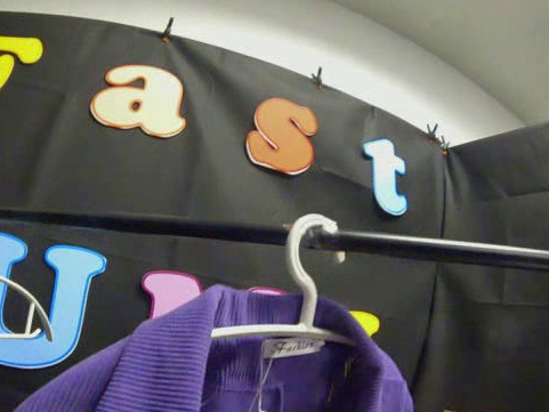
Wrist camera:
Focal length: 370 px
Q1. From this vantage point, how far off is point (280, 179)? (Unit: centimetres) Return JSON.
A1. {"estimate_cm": 91.6}

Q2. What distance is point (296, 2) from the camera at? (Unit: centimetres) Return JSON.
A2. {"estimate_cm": 193.9}

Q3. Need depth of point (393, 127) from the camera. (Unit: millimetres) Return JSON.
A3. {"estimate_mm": 1180}

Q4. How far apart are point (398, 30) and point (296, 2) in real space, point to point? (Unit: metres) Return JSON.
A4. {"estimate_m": 0.712}

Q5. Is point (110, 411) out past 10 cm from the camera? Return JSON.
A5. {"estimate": true}

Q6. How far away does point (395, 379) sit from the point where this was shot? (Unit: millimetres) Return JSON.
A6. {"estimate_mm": 294}

